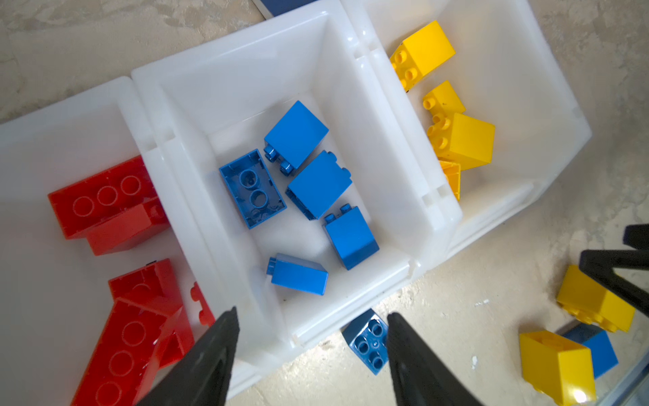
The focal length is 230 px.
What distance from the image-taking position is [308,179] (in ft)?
0.545

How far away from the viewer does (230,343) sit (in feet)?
0.283

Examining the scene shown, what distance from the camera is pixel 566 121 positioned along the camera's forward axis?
15.6 cm

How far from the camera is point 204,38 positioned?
7.94 inches

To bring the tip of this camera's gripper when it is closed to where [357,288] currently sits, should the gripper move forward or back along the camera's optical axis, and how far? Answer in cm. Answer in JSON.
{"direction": "forward", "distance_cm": 6.1}

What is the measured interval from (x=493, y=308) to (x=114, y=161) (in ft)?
1.091

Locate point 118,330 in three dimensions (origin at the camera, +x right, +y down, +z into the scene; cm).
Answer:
(-11.3, 7.3, 13.2)

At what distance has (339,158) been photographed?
20.4 cm

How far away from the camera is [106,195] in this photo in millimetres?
159

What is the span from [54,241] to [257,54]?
19.9 centimetres

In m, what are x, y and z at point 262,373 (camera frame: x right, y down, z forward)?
(-0.033, 0.106, 0.147)

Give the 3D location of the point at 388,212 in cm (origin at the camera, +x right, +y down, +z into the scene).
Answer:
(5.6, 1.1, 17.0)

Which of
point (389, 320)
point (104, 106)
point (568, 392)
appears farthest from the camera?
point (568, 392)

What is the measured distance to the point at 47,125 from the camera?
4.25 inches

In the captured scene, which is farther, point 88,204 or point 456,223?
point 88,204

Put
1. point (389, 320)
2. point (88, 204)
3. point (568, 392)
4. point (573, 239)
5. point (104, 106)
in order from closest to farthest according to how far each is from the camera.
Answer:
point (389, 320) → point (104, 106) → point (88, 204) → point (568, 392) → point (573, 239)

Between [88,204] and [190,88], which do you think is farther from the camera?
[88,204]

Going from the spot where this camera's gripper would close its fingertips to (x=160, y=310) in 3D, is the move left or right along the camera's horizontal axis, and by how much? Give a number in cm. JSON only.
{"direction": "left", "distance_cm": 9.0}

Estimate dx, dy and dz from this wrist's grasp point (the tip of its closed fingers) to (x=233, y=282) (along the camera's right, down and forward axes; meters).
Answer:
(-0.039, -0.012, 0.018)

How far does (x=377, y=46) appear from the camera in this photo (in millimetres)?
133

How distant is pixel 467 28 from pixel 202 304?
0.923 feet

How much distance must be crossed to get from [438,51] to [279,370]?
281 mm

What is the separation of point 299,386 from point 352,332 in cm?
6.1

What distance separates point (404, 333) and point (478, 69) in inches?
8.44

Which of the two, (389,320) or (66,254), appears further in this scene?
(66,254)

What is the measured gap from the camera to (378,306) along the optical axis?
0.200m

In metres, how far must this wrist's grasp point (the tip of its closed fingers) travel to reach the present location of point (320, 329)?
0.066
